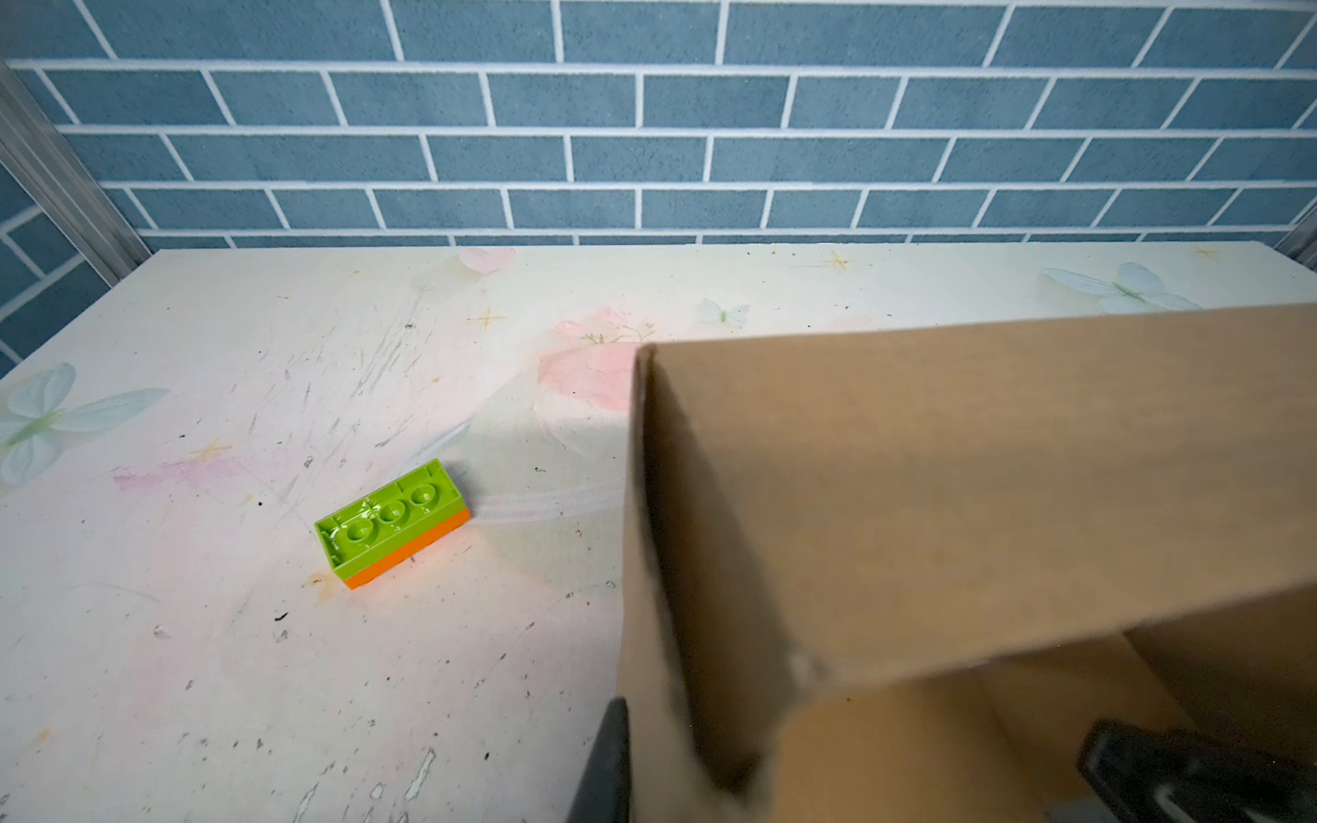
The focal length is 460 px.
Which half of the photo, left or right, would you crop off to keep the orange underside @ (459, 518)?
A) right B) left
A
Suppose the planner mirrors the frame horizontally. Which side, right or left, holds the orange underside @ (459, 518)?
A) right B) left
A
